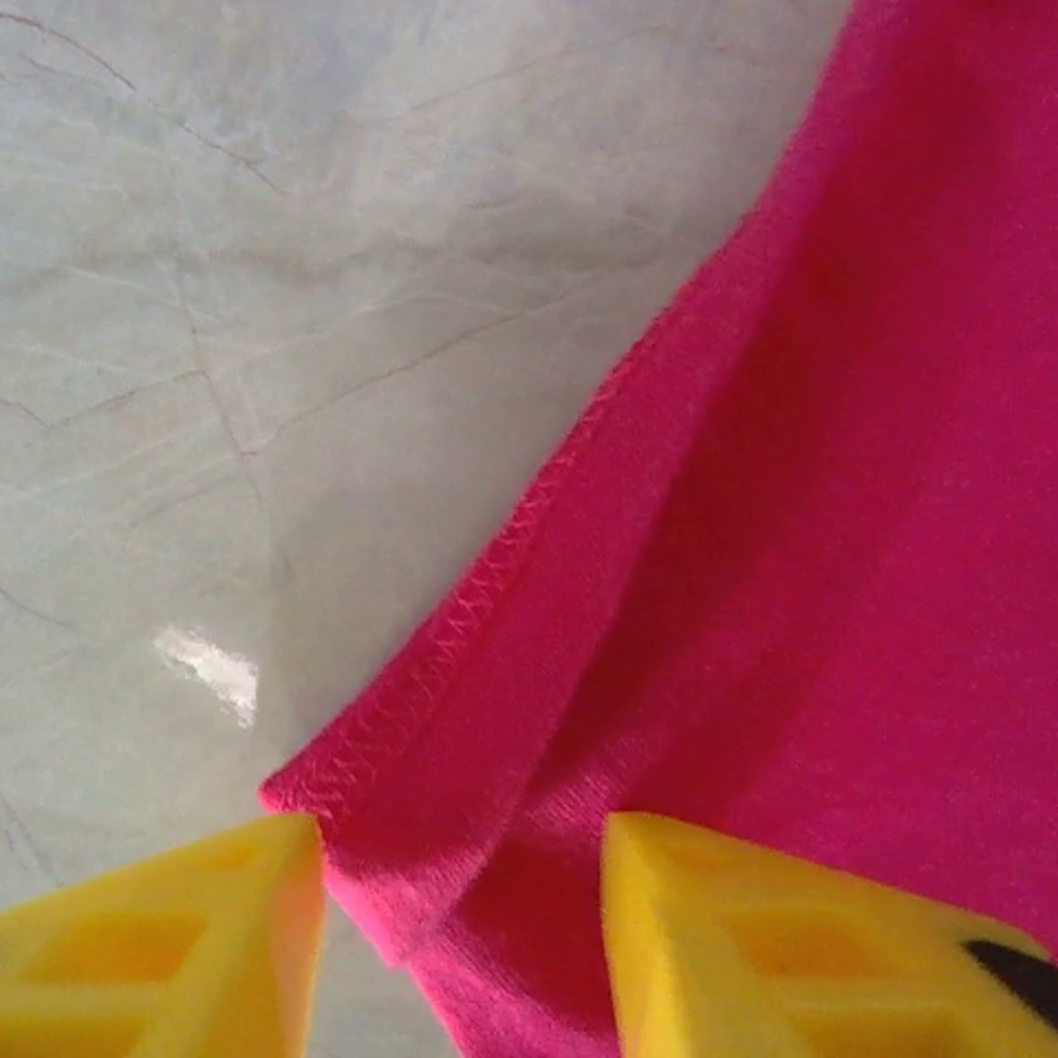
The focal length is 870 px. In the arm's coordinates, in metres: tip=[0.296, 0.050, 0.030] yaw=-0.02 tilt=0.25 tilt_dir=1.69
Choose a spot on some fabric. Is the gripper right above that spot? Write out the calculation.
Fabric: at (827, 596)
Where the gripper would land: (463, 828)
Offset right in the image ≈ 0.040 m
Offset up in the image ≈ 0.027 m
Image right, in the arm's axes = (cos(yaw), sin(yaw)) = (cos(-0.02), sin(-0.02)) = (1.000, -0.020)
Image up, in the arm's axes = (-sin(yaw), cos(yaw)) = (0.020, 1.000)
Move = offset right · image right + offset up · image up = 0.040 · (1.000, -0.020) + 0.027 · (0.020, 1.000) = (0.041, 0.026) m
Goal = tip + move = (0.296, 0.050) + (0.041, 0.026) = (0.337, 0.076) m
Length of the move = √(0.041² + 0.026²) = 0.049 m
Lined up (within 0.02 m)? 0.049 ≥ 0.02, so no
